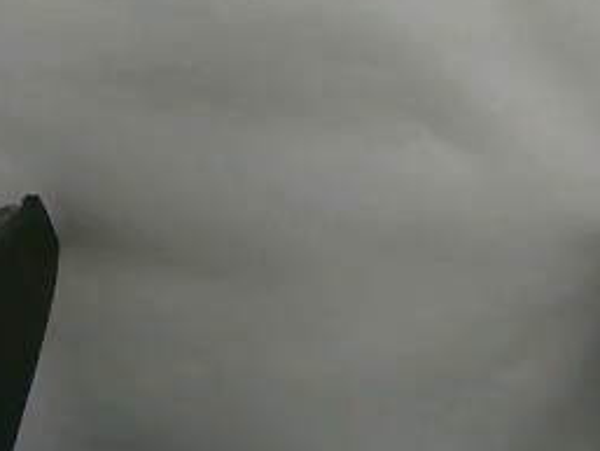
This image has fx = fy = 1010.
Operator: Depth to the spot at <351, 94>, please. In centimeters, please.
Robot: 15.9 cm
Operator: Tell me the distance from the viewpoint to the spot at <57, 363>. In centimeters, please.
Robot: 18.1 cm
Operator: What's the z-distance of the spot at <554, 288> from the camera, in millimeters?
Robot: 163 mm
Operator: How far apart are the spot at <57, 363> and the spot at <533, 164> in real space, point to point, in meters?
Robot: 0.088 m
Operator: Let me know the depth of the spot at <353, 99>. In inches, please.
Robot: 6.3 in
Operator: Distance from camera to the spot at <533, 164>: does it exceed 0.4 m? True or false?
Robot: false
